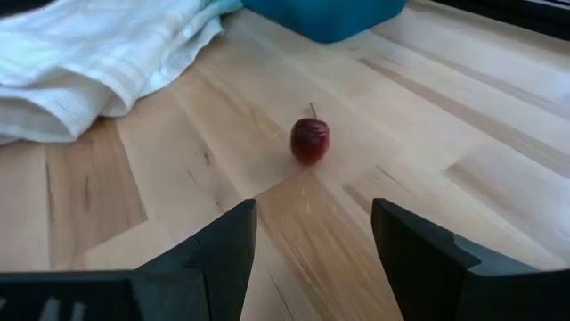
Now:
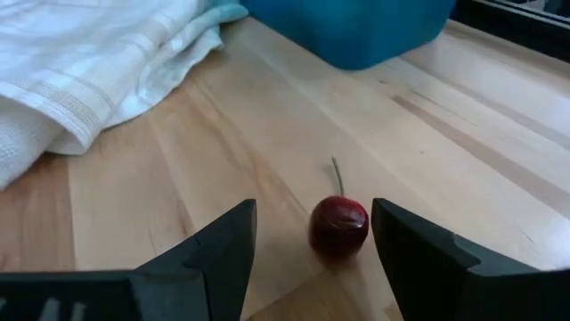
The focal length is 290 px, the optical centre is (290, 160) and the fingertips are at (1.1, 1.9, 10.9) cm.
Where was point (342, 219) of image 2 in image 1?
[311, 127]
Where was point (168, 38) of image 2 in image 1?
[180, 28]
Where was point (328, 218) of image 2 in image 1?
[302, 129]
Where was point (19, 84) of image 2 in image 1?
[82, 64]
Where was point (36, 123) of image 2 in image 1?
[95, 93]
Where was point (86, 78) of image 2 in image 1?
[126, 59]
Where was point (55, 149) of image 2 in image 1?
[106, 113]
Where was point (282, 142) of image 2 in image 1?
[274, 97]
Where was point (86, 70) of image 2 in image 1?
[125, 53]
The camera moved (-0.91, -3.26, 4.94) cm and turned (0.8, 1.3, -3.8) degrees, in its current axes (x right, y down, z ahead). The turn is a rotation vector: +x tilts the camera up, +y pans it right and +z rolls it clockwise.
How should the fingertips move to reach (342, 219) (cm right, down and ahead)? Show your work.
Match in image 1: (311, 127)
Lens distortion: small
Without the rotation = (311, 127) rotated by (-0.8, -1.3, 3.8) degrees = (306, 132)
Parallax in y = 132 - 219 = -87 px
Pixels from centre = 132 - 160 = -28 px
Depth = (focal length * move down - pixels from centre * move ahead) / parallax = (290 * (-3.26) - (-28) * 4.94) / (-87) = (-945.4 - (-138.32)) / (-87) = -807.08 / (-87) = 9.3 cm
Right of the camera = (x - centre x) * depth / focal length = (342 - 290) * 9.3 / 290 = 1.7 cm
Down from the camera = (y - centre y) * depth / focal length = (219 - 160) * 9.3 / 290 = 1.9 cm
From the fingertips = (right, down, depth) - fingertips = (1.7, 1.9, 9.3) - (1.1, 1.9, 10.9) = (0.6, 0.0, -1.6) cm
Between the fingers? yes
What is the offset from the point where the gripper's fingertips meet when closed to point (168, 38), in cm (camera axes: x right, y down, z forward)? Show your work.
Match in image 1: (180, 28)
Lens distortion: small
Without the rotation = (180, 28) rotated by (-0.8, -1.3, 3.8) degrees = (182, 25)
Parallax in x = 182 - 168 = 14 px
Pixels from centre = 182 - 290 = -108 px
Depth = (focal length * move right - pixels from centre * move ahead) / parallax = (290 * (-0.91) - (-108) * 4.94) / 14 = (-263.9 - (-533.52)) / 14 = 269.62 / 14 = 19.3 cm
Right of the camera = (x - centre x) * depth / focal length = (168 - 290) * 19.3 / 290 = -8.1 cm
Down from the camera = (y - centre y) * depth / focal length = (38 - 160) * 19.3 / 290 = -8.1 cm
From the fingertips = (right, down, depth) - fingertips = (-8.1, -8.1, 19.3) - (1.1, 1.9, 10.9) = (-9.2, -10.0, 8.4) cm
Between the fingers? no
